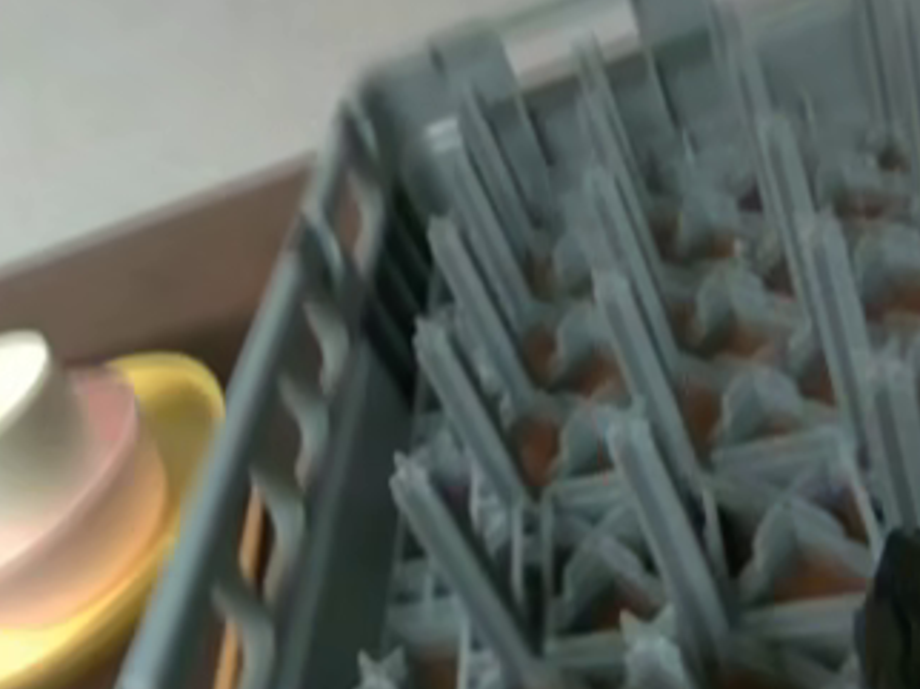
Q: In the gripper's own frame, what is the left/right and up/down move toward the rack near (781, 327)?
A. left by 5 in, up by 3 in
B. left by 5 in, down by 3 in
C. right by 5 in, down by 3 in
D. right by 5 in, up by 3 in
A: C
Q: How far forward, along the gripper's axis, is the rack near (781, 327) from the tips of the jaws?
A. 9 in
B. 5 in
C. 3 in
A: A
